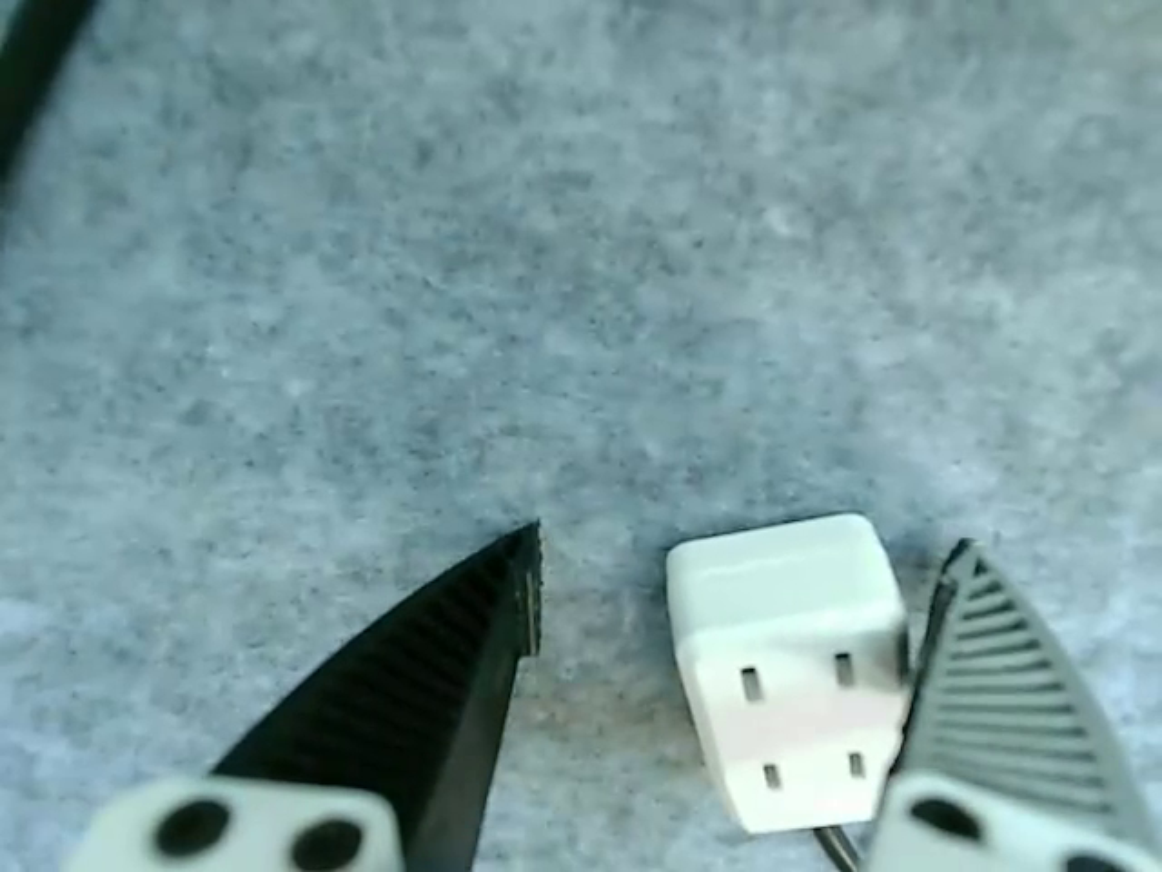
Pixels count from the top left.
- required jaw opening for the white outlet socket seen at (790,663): 2.9 cm
